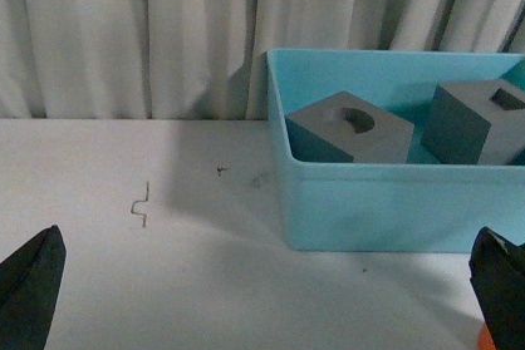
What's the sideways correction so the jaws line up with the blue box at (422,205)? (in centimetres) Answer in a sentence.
To line the gripper up with the blue box at (422,205), it needs to move 16.8 centimetres right.
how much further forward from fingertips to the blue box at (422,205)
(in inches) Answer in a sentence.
Moving straight along its axis, the tool tip reaches the level of the blue box at (422,205) after 9.9 inches.
